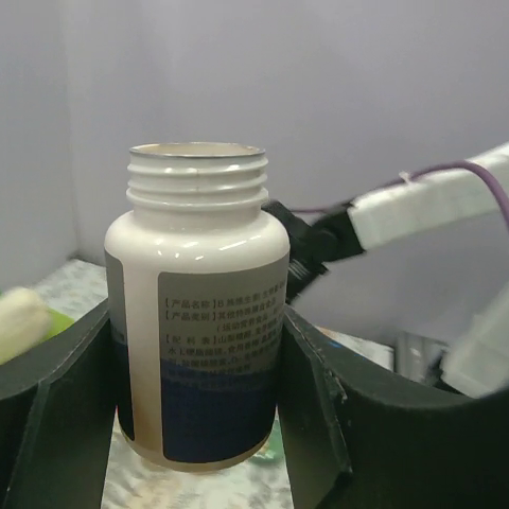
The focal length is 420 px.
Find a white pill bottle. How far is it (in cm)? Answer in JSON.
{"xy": [196, 257], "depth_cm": 9.2}
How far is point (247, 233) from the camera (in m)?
0.098
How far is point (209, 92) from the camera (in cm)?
75.0
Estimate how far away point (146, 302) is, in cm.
9.8
